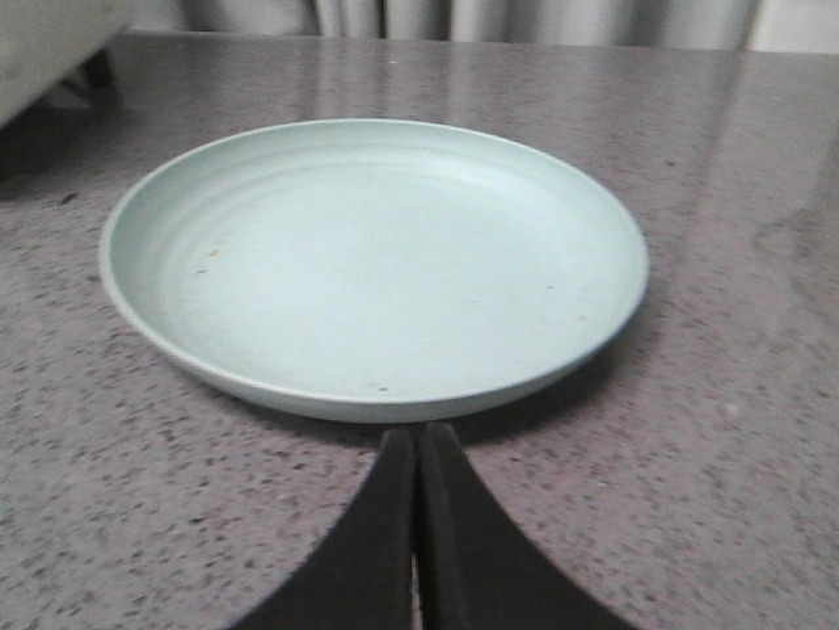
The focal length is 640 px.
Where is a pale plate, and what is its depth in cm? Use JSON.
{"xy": [336, 269], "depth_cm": 26.6}
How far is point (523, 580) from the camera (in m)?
0.068
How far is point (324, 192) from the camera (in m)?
0.320
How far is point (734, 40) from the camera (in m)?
0.601
